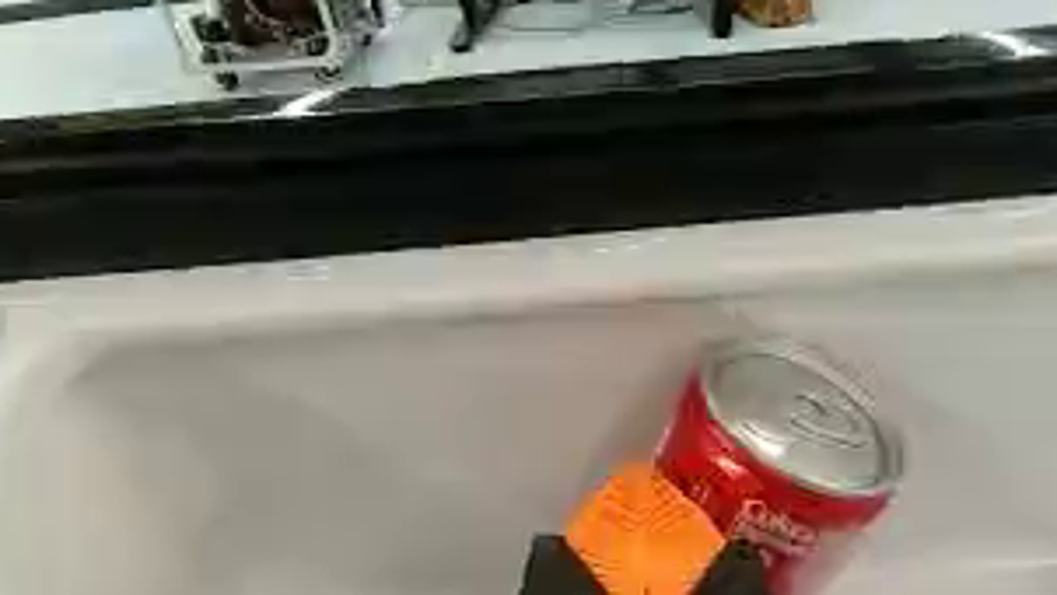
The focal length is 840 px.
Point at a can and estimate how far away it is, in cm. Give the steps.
Location: (782, 449)
Opposite edges: (698, 375), (857, 533)
Size in the image = √((857 - 698)² + (533 - 375)²) = 224 px
Physical size ≈ 5.0 cm
Depth = focal length · physical size / size in the image = 840 · 5.0 / 224 = 18.8 cm
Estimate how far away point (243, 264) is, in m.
0.186
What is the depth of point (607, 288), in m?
0.176
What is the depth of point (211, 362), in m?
0.199
